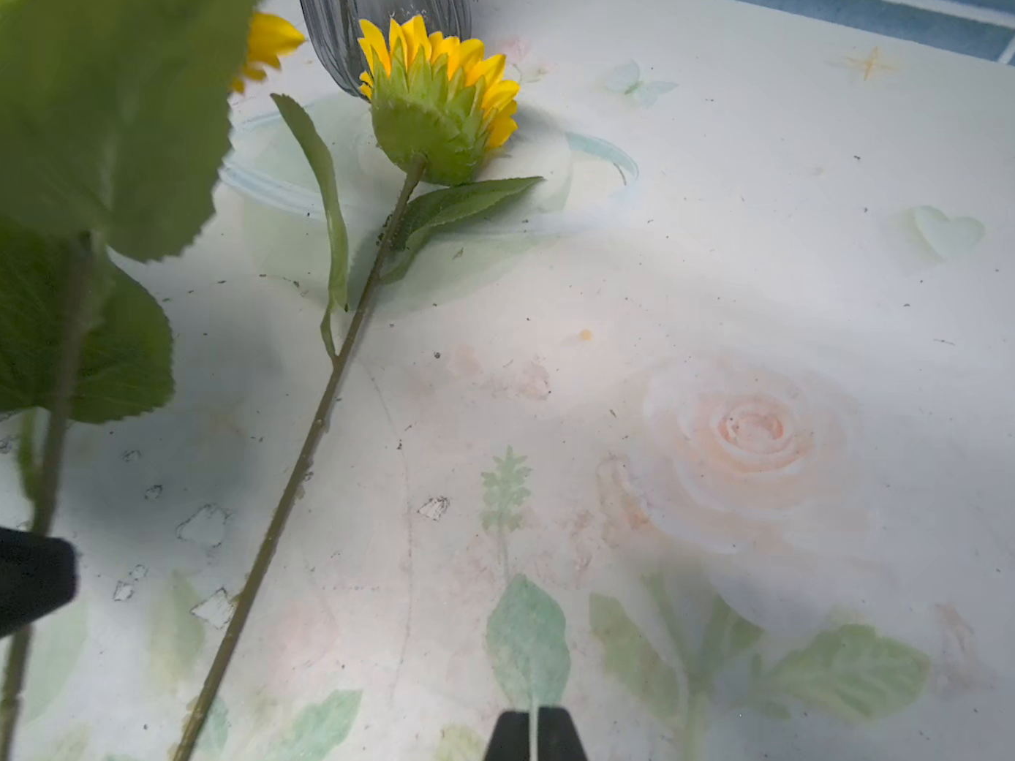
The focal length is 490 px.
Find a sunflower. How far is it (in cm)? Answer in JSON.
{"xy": [437, 89], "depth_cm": 24.9}
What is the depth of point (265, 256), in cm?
27.4
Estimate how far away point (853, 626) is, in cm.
18.1
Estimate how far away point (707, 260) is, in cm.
25.6
